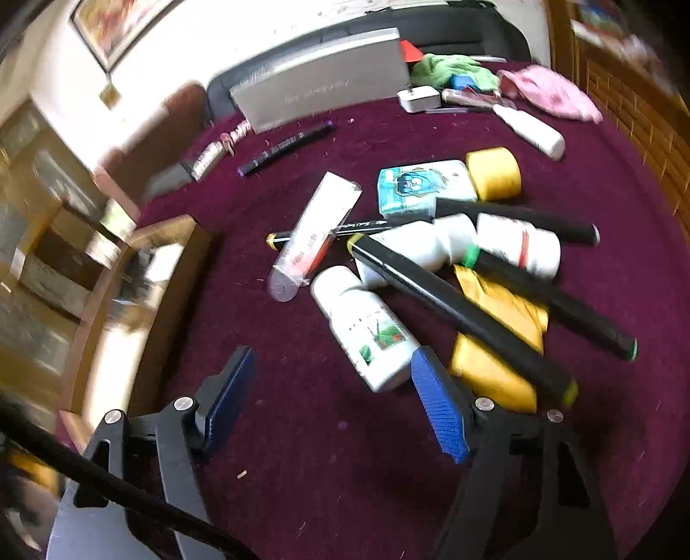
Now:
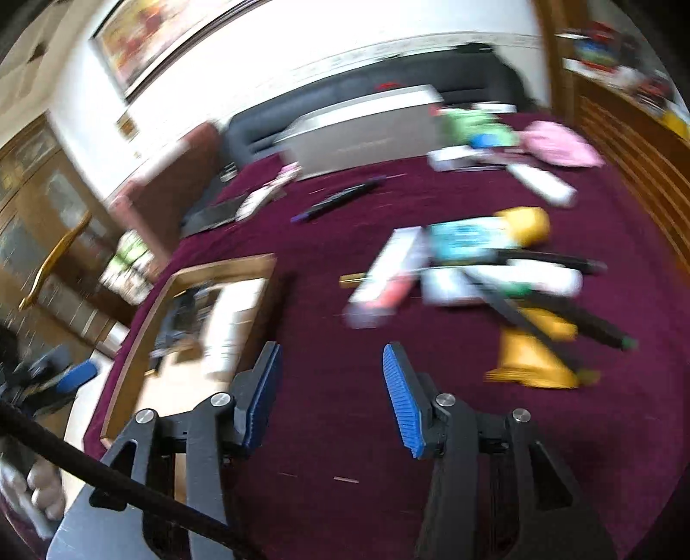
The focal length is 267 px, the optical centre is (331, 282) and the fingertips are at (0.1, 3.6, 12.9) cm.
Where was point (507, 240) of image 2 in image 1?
[461, 189]
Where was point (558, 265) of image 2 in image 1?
[526, 224]
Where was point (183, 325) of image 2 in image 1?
[128, 294]
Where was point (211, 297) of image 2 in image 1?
[148, 264]
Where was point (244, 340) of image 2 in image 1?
[157, 308]
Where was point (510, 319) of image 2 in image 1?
[441, 300]
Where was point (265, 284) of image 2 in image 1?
[181, 251]
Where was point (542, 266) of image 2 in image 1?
[503, 224]
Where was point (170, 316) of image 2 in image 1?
[119, 286]
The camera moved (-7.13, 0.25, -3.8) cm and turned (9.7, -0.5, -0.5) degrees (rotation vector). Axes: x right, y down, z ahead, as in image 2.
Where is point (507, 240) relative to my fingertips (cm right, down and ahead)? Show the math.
Same point in image 1: (461, 189)
Lens distortion: too large to triangulate
Depth ~ 22.2 cm
Right of the camera ~ 17.7 cm
Down from the camera ~ -4.2 cm
Offset = (right, down, depth) - fingertips = (17.7, -4.2, 22.2) - (0.1, 3.6, 12.9) = (17.6, -7.8, 9.3) cm
Between the fingers? no
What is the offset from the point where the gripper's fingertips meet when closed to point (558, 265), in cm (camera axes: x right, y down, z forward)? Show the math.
Same point in image 1: (526, 224)
Lens distortion: too large to triangulate
Depth ~ 17.0 cm
Right of the camera ~ 20.0 cm
Down from the camera ~ -1.5 cm
Offset = (right, down, depth) - fingertips = (20.0, -1.5, 17.0) - (0.1, 3.6, 12.9) = (19.9, -5.1, 4.1) cm
Between the fingers? no
